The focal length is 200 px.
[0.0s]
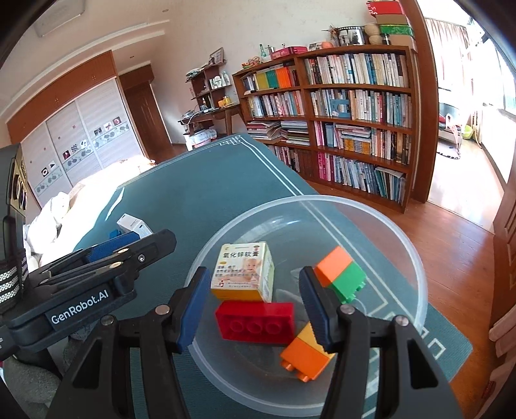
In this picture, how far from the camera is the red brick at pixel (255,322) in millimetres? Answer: 140 millimetres
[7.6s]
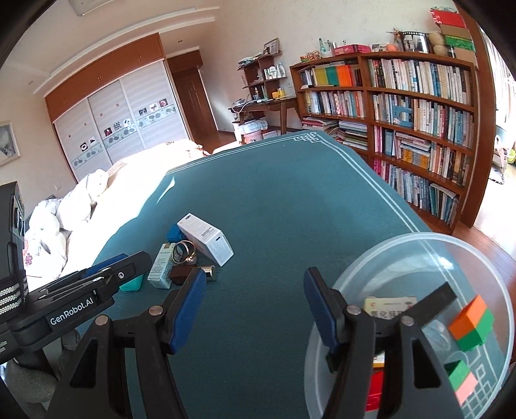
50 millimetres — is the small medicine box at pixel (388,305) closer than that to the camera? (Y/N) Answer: N
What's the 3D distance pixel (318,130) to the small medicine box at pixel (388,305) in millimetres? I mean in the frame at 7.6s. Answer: 564 millimetres
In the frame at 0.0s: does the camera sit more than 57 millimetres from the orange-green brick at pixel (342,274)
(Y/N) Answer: Y
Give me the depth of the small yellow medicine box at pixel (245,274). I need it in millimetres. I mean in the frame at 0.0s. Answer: 160 millimetres
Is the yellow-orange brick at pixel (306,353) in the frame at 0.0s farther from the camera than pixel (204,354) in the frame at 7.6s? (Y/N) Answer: N
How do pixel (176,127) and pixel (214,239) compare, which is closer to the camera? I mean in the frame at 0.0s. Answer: pixel (214,239)
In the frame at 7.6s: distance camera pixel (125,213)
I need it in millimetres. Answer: 454 millimetres
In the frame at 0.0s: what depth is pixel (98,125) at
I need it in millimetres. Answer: 2242 millimetres
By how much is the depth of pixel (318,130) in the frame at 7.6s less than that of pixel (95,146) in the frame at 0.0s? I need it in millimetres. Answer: 1802 millimetres
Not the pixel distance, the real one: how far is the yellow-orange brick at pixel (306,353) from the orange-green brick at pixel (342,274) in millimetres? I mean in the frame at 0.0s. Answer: 67 millimetres
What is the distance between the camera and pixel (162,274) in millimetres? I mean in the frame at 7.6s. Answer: 222 millimetres
